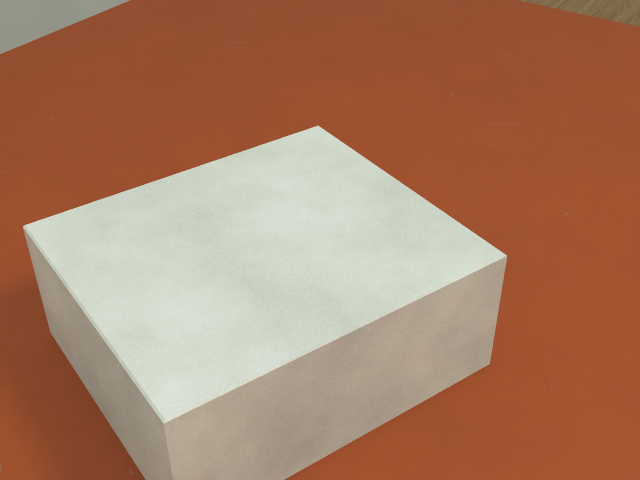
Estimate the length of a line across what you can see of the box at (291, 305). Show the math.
Actual size ≈ 15.7 cm
Endpoints: (80, 377), (484, 240)
Size in the image = √((484 − 80)² + (377 − 240)²) = 427 px
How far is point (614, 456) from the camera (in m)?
0.29
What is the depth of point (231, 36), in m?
0.59
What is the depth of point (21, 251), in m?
0.39
